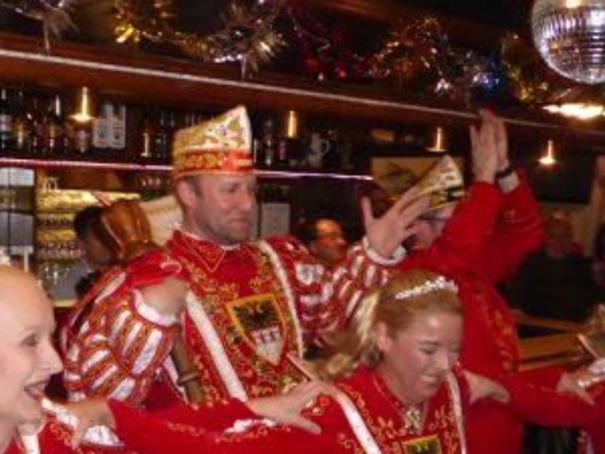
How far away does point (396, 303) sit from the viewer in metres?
2.16

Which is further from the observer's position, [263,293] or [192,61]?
[192,61]

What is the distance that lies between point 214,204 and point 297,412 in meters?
0.73

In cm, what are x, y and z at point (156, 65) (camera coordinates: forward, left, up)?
(281, 44, 49)

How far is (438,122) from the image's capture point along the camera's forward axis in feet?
12.4

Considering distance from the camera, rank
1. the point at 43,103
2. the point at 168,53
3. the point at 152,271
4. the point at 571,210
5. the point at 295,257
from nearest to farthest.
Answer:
1. the point at 152,271
2. the point at 295,257
3. the point at 168,53
4. the point at 43,103
5. the point at 571,210

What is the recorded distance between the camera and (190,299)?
7.80 feet

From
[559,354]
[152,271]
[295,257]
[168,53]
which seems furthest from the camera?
[559,354]

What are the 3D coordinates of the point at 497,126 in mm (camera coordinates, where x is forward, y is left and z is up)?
(3398, -707, 365)

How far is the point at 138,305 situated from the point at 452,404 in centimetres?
80

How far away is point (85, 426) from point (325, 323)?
1.19 metres

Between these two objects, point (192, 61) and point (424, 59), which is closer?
point (192, 61)

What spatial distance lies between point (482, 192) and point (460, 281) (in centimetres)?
31

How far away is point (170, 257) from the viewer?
2.39 meters

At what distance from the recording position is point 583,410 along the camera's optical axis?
258 cm

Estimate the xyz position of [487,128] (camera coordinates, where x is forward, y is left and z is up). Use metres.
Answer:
(3.38, -0.67, 0.36)

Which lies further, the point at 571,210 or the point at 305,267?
the point at 571,210

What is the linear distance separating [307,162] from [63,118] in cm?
183

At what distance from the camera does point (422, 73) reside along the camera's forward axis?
3955mm

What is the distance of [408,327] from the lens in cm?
211

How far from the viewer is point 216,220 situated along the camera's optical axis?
2472 millimetres

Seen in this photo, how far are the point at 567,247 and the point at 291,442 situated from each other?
508 centimetres

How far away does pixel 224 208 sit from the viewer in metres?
2.47
